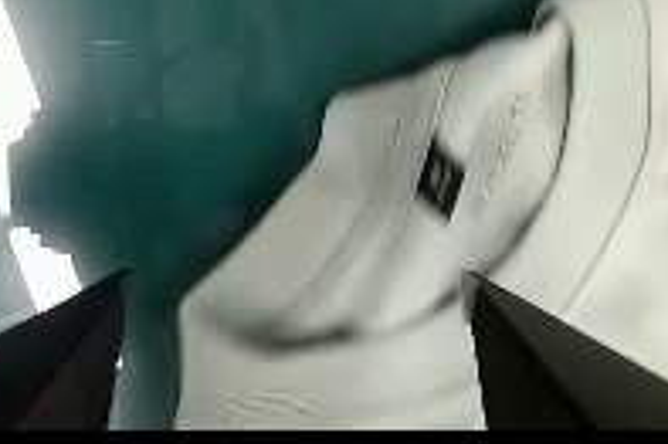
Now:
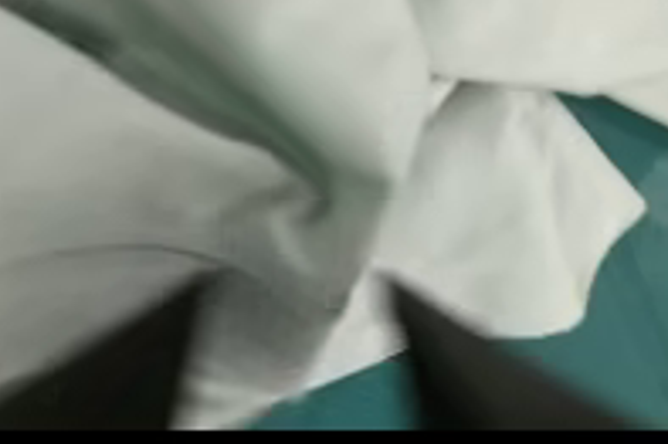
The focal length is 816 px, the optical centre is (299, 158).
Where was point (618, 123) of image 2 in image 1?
out of view
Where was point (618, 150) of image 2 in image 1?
out of view
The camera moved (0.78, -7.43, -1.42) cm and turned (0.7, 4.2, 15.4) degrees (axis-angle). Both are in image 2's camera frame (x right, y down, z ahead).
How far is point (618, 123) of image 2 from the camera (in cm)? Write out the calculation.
Same point in image 1: out of view, so can't triangulate
Depth ≈ 29.4 cm
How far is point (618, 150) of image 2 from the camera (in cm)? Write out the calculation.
Same point in image 1: out of view, so can't triangulate
Depth ≈ 29.5 cm
